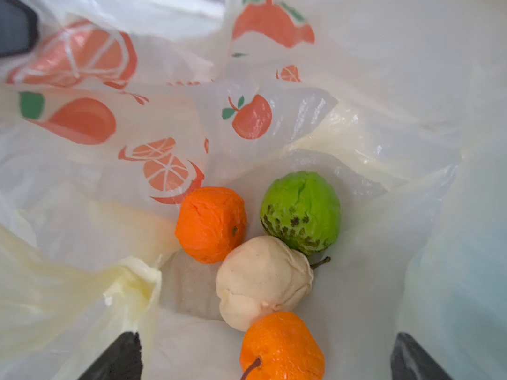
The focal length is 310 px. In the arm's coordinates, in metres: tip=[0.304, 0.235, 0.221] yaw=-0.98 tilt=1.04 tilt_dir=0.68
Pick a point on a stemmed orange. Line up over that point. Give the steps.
Stemmed orange: at (283, 360)
Where the gripper would land: (296, 365)
Gap right in the picture ~ -0.008 m
Gap up in the picture ~ 0.002 m
Picture right, in the arm's axes = (cos(yaw), sin(yaw)) = (cos(-0.98), sin(-0.98)) = (0.557, -0.830)
Picture up, in the arm's axes = (-sin(yaw), cos(yaw)) = (0.830, 0.557)
Move = gap right * picture right + gap up * picture up = -0.008 * (0.557, -0.830) + 0.002 * (0.830, 0.557) = (-0.003, 0.008) m
Target = tip + move = (0.304, 0.235) + (-0.003, 0.008) = (0.301, 0.243) m
Length of the move = sqrt((-0.003)**2 + 0.008**2) = 0.009 m
Lined up before moving (within 0.02 m)? 0.009 < 0.02, so yes
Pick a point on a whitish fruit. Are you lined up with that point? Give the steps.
Whitish fruit: at (264, 287)
Where the gripper would land: (296, 365)
Gap right in the picture ~ -0.022 m
Gap up in the picture ~ 0.047 m
Picture right, in the arm's axes = (cos(yaw), sin(yaw)) = (cos(-0.98), sin(-0.98)) = (0.557, -0.830)
Picture up, in the arm's axes = (-sin(yaw), cos(yaw)) = (0.830, 0.557)
Move = gap right * picture right + gap up * picture up = -0.022 * (0.557, -0.830) + 0.047 * (0.830, 0.557) = (0.027, 0.044) m
Target = tip + move = (0.304, 0.235) + (0.027, 0.044) = (0.331, 0.279) m
Length of the move = sqrt(0.027**2 + 0.044**2) = 0.052 m
Lined up (within 0.02 m)? 0.052 >= 0.02, so no
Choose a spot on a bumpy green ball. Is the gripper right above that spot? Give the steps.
Bumpy green ball: at (301, 212)
Where the gripper would land: (296, 365)
Gap right in the picture ~ 0.011 m
Gap up in the picture ~ 0.102 m
Picture right, in the arm's axes = (cos(yaw), sin(yaw)) = (cos(-0.98), sin(-0.98)) = (0.557, -0.830)
Picture up, in the arm's axes = (-sin(yaw), cos(yaw)) = (0.830, 0.557)
Move = gap right * picture right + gap up * picture up = 0.011 * (0.557, -0.830) + 0.102 * (0.830, 0.557) = (0.091, 0.048) m
Target = tip + move = (0.304, 0.235) + (0.091, 0.048) = (0.395, 0.283) m
Length of the move = sqrt(0.091**2 + 0.048**2) = 0.103 m
Lined up (within 0.02 m)? 0.103 >= 0.02, so no
